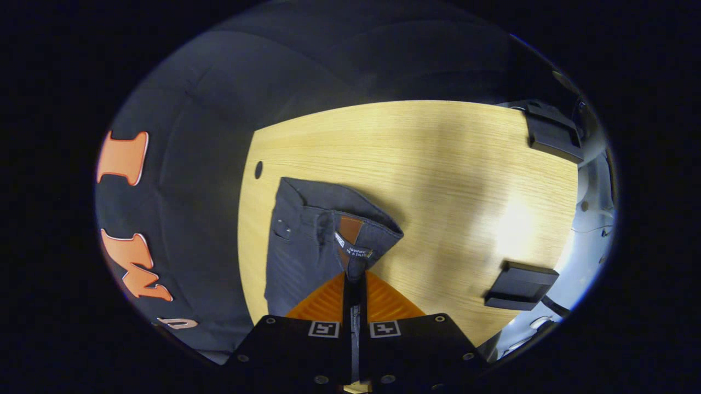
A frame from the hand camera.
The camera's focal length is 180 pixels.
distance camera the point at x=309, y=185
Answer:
293 mm
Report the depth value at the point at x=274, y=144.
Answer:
404 mm
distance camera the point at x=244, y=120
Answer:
447 mm
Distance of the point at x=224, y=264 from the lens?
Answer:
508 mm
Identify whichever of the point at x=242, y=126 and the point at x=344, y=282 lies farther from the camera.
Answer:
the point at x=242, y=126
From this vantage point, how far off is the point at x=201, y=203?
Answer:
401 mm
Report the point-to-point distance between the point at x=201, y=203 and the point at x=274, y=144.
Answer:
324 mm
